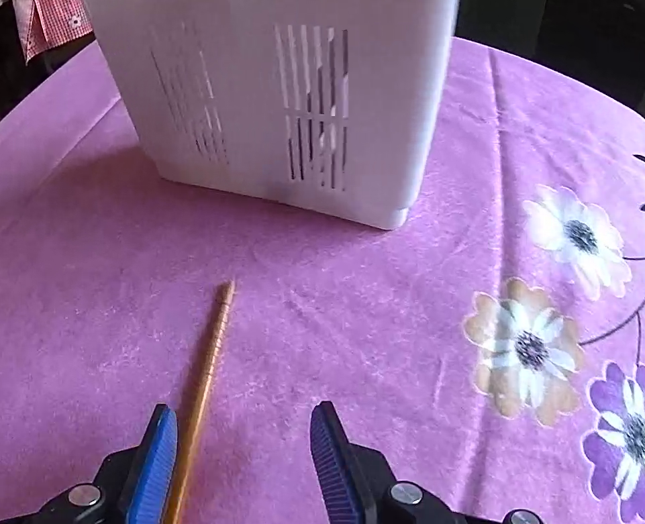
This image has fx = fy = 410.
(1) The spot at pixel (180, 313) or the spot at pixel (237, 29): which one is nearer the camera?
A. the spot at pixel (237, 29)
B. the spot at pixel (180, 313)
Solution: A
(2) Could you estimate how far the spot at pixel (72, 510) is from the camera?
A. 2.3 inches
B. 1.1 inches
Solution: A
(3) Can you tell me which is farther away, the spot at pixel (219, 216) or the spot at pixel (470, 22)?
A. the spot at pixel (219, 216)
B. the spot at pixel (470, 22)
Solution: B
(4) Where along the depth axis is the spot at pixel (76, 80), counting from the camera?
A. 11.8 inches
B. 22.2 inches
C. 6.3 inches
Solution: A
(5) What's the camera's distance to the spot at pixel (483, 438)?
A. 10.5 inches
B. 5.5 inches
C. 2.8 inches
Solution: B
